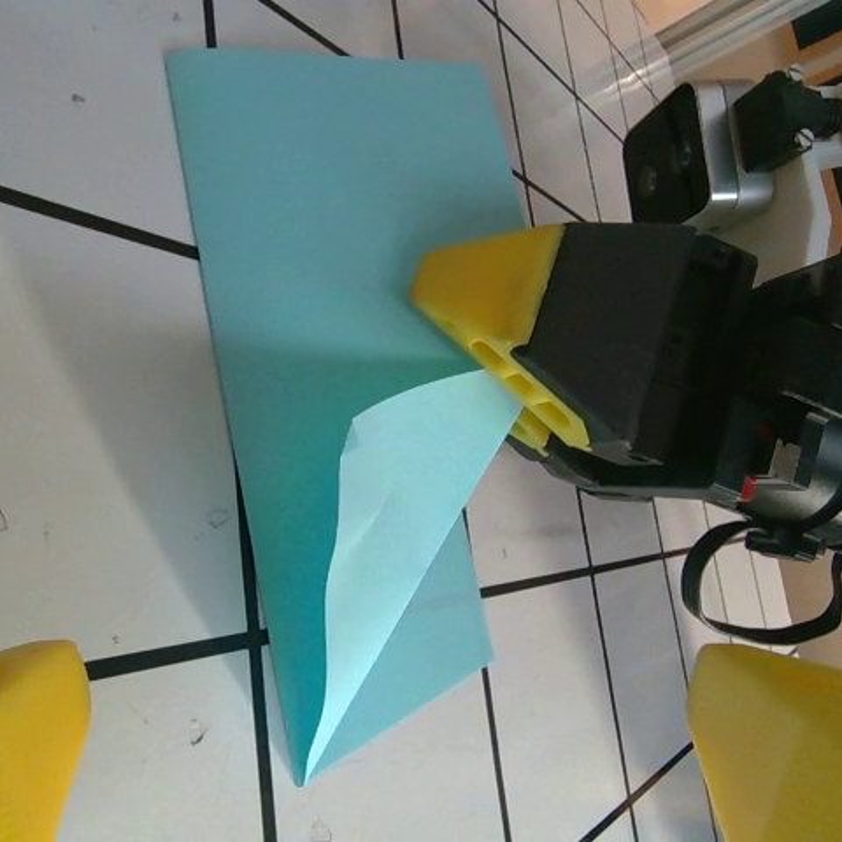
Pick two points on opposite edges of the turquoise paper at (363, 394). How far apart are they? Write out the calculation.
Actual size: about 7.0 cm
Endpoints: (229, 419), (487, 373)
Size in the image = sqrt((487 - 229)^2 + (419 - 373)^2) = 262 px
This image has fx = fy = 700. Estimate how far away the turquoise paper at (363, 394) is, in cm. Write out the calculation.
Depth = focal length * actual size / size in the image = 700 * 7.0 / 262 = 18.7 cm
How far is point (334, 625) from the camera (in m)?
0.173
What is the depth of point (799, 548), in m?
0.205
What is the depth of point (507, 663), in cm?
25.4
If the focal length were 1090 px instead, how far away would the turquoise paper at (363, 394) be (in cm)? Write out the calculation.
Depth = focal length * actual size / size in the image = 1090 * 7.0 / 262 = 29.1 cm
